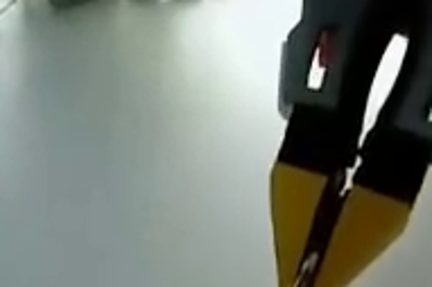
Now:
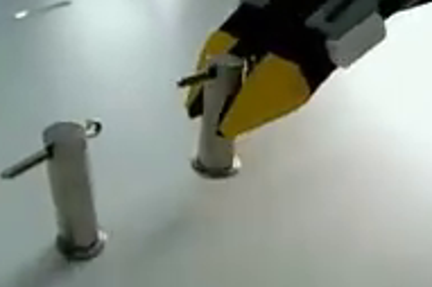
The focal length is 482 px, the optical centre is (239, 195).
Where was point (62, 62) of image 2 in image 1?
out of view
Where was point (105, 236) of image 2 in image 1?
out of view
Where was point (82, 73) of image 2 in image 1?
out of view
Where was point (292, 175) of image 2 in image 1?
out of view
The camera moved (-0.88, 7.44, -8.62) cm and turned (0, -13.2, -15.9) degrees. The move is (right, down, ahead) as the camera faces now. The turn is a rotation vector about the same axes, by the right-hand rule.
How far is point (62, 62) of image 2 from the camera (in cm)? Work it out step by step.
Same point in image 1: out of view, so can't triangulate
Depth by eye ≈ 41.4 cm
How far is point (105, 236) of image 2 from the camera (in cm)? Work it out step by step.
Same point in image 1: out of view, so can't triangulate
Depth by eye ≈ 24.2 cm
